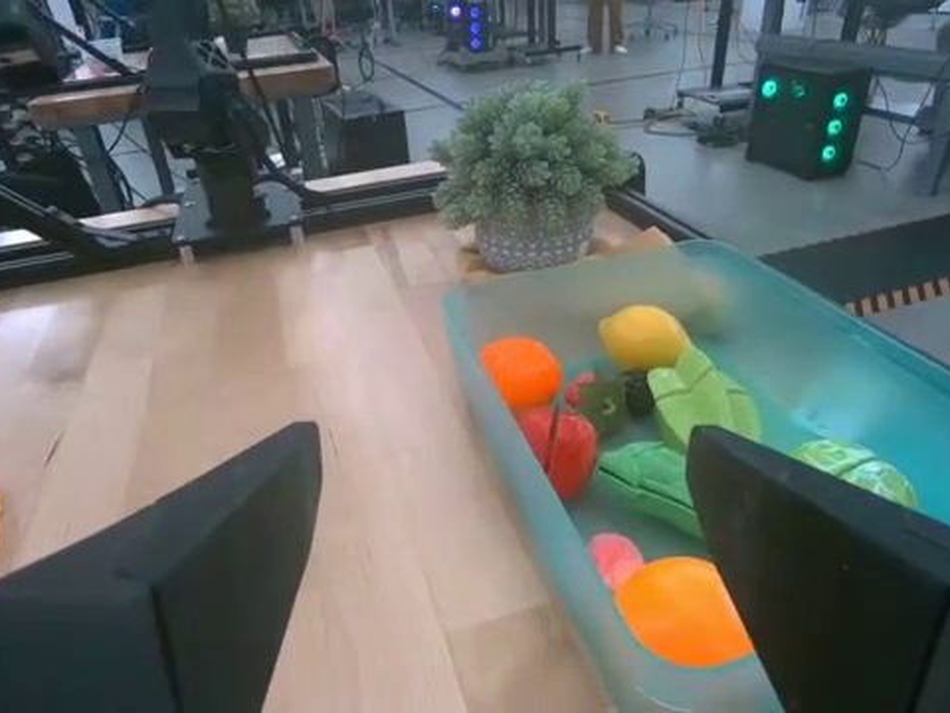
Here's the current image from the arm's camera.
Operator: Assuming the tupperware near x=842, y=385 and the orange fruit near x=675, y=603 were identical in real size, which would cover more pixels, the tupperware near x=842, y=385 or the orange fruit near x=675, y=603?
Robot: the orange fruit
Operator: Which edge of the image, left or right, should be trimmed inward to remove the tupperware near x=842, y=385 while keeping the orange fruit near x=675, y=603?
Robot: right
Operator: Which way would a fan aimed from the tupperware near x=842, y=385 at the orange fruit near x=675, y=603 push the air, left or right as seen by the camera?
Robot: left
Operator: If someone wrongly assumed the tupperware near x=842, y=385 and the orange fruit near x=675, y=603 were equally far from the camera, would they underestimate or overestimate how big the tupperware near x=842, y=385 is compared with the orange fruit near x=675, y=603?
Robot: underestimate
